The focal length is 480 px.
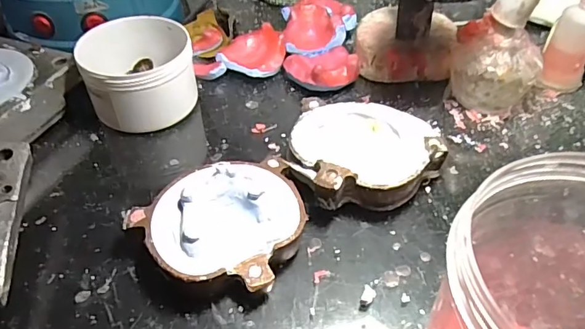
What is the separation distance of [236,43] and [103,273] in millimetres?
268

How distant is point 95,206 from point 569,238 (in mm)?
298

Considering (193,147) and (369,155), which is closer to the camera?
(369,155)

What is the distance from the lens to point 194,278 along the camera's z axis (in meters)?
0.275

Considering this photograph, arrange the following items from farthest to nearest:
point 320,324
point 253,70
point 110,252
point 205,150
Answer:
1. point 253,70
2. point 205,150
3. point 110,252
4. point 320,324

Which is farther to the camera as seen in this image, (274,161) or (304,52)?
(304,52)

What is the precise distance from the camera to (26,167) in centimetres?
31.6

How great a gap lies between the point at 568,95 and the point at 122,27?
1.355 feet

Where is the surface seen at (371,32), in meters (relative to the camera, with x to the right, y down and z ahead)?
(0.075, -0.124, 0.450)

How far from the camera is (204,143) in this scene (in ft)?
1.292

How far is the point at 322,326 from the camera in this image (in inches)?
11.23

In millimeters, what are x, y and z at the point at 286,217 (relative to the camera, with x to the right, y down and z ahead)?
(-4, 34, 306)

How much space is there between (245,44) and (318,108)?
0.455ft

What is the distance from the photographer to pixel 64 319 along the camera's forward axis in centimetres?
28.4

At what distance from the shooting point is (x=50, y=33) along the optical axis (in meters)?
0.426

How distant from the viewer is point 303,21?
1.626ft

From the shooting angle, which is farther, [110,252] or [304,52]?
[304,52]

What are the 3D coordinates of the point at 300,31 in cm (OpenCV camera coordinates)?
(0.9, -13.8, 49.2)

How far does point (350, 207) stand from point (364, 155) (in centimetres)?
4.0

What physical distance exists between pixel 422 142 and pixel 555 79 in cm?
18.9

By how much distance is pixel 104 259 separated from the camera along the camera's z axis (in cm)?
31.6

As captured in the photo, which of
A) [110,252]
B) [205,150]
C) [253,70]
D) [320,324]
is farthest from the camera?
[253,70]

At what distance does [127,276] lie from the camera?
30.6 centimetres
